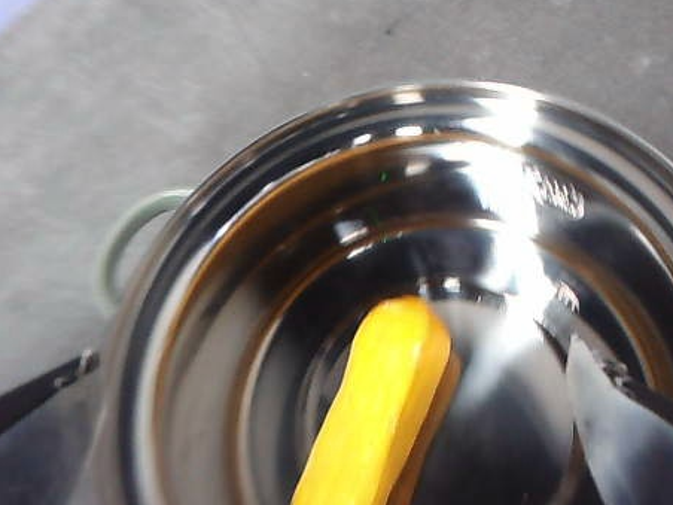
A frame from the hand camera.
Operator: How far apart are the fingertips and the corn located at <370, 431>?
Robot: 15.2 cm
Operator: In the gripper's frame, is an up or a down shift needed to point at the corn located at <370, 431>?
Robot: down
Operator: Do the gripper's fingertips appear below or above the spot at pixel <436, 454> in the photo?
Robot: above
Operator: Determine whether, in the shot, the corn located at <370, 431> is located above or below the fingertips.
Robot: below
